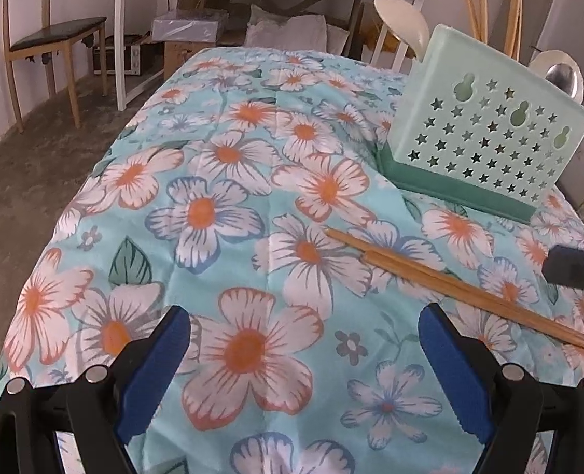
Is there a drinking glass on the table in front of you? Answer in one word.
No
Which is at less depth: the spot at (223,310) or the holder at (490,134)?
the spot at (223,310)
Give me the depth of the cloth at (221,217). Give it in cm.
around 18.1 cm
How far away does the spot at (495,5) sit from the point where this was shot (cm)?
around 149.2 cm
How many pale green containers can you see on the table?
Just one
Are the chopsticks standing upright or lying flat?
The chopsticks are lying flat on the tablecloth.
